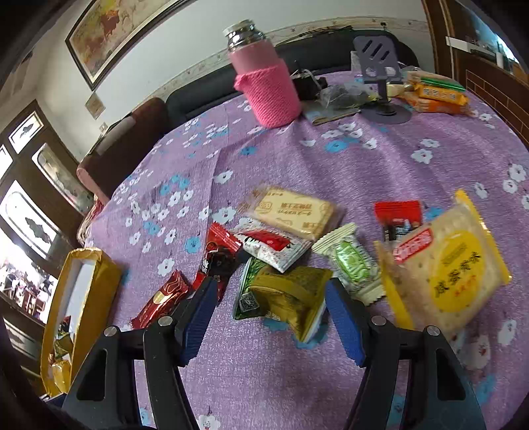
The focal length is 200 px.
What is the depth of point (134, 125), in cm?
115.0
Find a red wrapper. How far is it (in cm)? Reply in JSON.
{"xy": [221, 248], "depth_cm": 15.5}
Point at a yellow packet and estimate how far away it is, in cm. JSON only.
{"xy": [428, 279], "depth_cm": 8.2}
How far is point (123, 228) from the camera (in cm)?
28.1
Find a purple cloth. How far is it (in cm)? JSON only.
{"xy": [256, 378], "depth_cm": 10.8}
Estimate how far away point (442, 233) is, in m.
0.089
